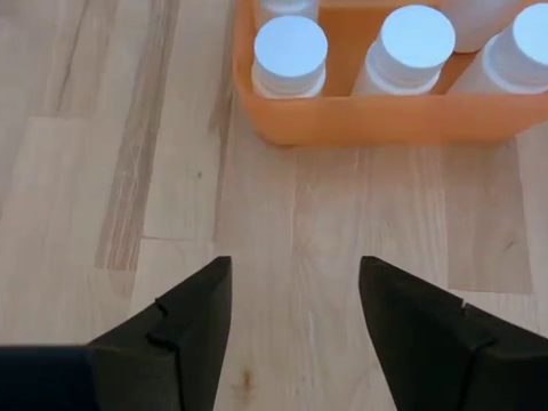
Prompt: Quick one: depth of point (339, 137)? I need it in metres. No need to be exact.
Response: Looks like 0.23 metres.

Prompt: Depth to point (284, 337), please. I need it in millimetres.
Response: It's 214 millimetres away.

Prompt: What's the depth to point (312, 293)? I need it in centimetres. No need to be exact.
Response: It's about 22 centimetres away.

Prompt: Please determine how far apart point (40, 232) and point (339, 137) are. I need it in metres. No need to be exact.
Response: Around 0.20 metres.

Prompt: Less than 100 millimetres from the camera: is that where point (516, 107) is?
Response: no

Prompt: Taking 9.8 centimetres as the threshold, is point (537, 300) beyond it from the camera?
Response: yes

